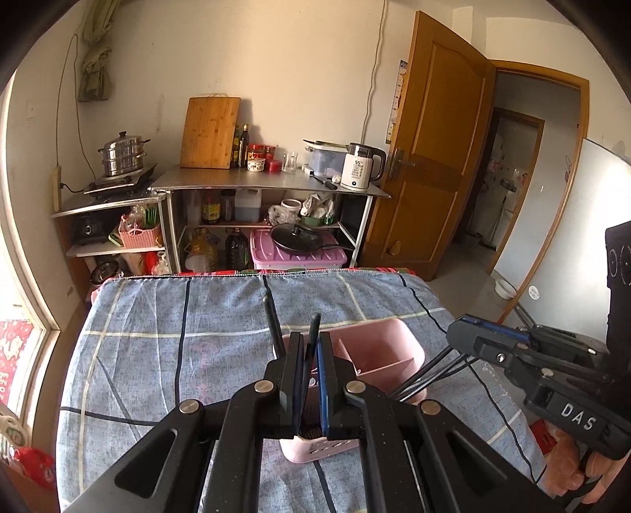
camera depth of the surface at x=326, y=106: 122.4 centimeters
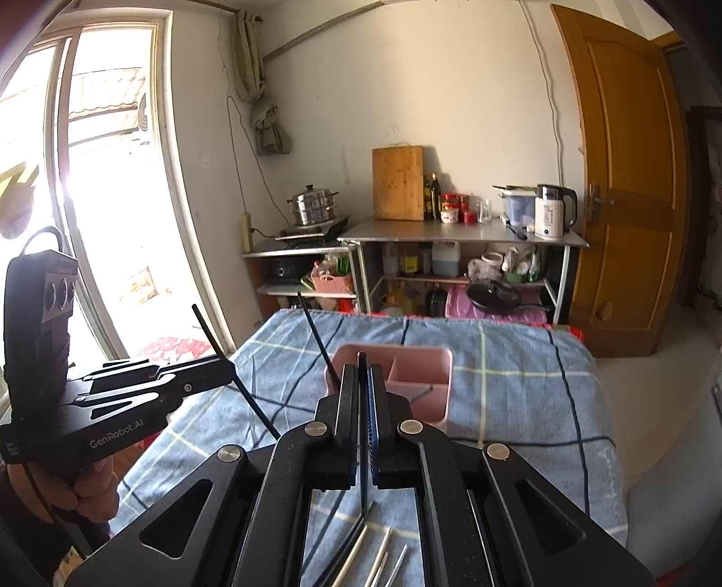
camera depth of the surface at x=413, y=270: 160.3 centimeters
